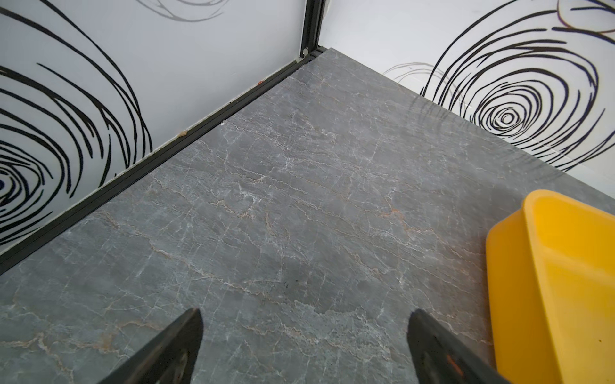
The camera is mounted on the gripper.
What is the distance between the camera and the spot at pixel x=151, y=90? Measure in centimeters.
27.5
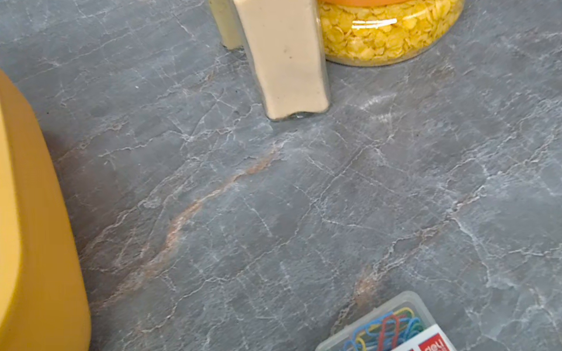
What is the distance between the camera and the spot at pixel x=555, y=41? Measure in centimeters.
25.3
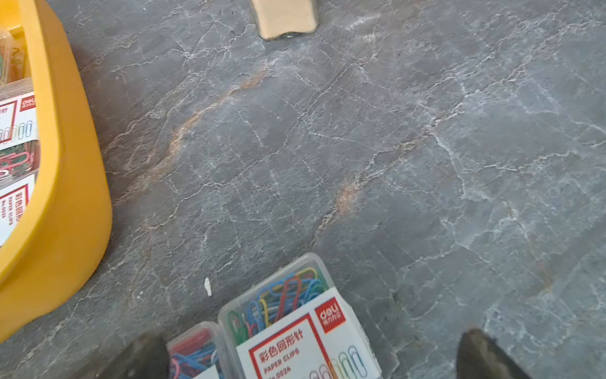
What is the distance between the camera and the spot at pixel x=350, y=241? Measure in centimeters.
19.8
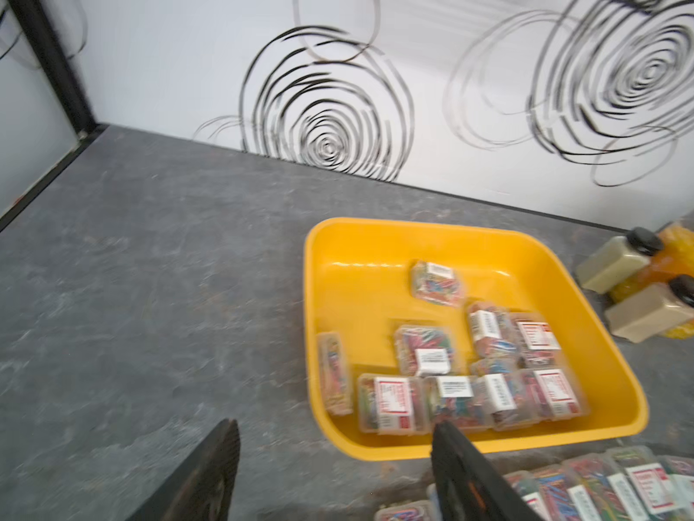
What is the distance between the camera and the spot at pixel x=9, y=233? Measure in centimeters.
33.6
